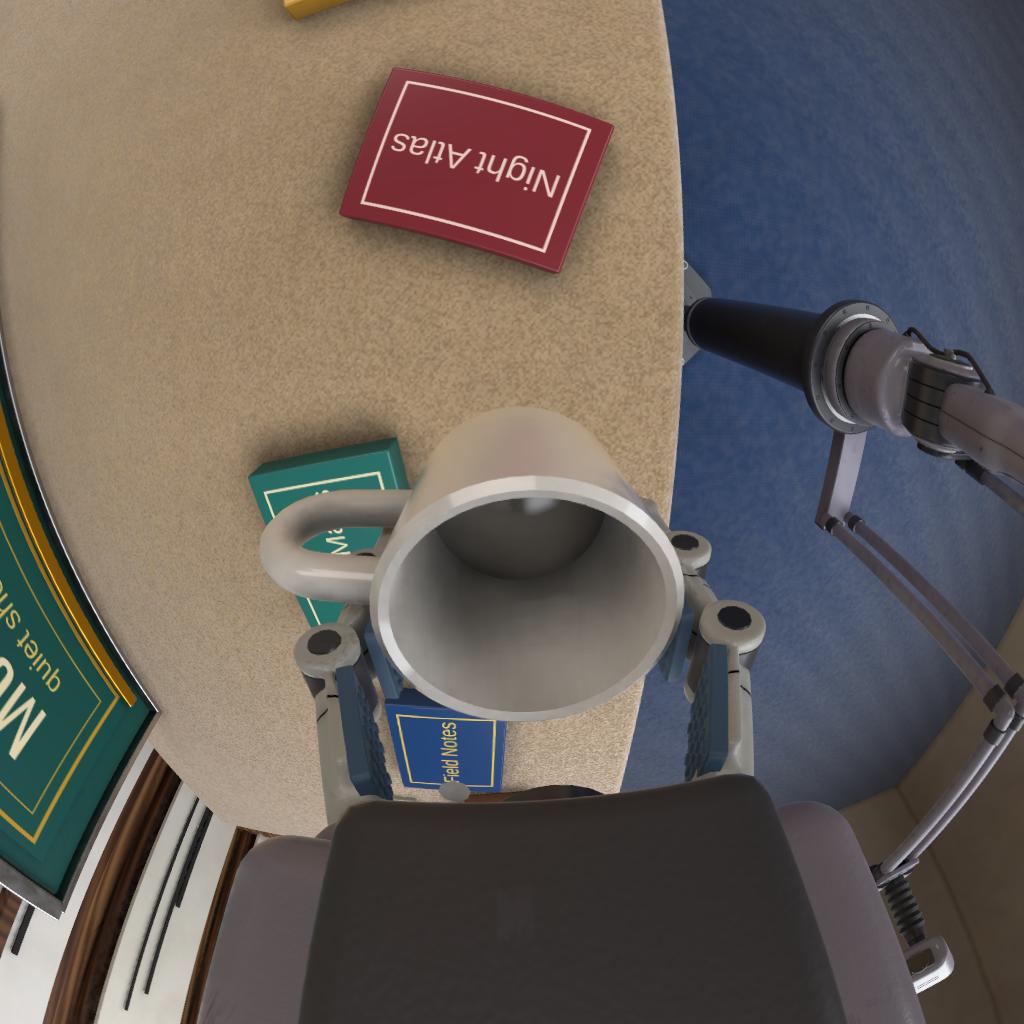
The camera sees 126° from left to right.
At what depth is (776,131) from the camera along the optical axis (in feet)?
3.077

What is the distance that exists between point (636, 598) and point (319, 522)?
86 mm

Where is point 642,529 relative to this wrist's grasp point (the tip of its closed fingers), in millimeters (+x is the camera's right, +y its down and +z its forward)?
(20, -11, -56)

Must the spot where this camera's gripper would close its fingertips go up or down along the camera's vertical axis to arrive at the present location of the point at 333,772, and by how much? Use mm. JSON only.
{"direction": "down", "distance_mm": 31}

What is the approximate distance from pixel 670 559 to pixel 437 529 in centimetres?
8.0

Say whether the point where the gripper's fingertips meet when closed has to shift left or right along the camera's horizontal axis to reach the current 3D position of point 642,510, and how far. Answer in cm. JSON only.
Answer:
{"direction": "right", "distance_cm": 2.0}

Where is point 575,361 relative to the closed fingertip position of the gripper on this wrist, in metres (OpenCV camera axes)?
(0.056, -0.155, 0.282)

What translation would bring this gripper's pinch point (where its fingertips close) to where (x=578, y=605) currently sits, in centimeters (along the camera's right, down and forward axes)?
(1.6, 1.3, -0.5)

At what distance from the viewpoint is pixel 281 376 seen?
41.7 centimetres

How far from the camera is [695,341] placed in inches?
33.37

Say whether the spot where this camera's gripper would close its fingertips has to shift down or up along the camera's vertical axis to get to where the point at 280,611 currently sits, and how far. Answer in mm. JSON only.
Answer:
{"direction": "down", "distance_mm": 117}

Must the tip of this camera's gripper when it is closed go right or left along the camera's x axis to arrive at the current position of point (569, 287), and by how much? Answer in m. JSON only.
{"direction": "right", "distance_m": 0.049}

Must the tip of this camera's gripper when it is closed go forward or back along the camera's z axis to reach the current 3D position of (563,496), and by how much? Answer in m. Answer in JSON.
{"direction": "back", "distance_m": 0.059}

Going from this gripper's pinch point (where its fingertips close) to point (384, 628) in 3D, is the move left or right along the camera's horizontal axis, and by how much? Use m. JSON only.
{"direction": "left", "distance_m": 0.030}

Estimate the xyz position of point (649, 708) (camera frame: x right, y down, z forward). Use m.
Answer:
(0.656, 0.937, 2.030)

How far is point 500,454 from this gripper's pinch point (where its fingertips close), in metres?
0.055

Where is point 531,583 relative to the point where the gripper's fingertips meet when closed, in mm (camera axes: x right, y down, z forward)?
(3, 9, 13)

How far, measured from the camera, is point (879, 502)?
1.544 m

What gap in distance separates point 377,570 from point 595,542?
8.0cm

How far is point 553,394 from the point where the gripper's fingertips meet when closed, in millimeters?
324
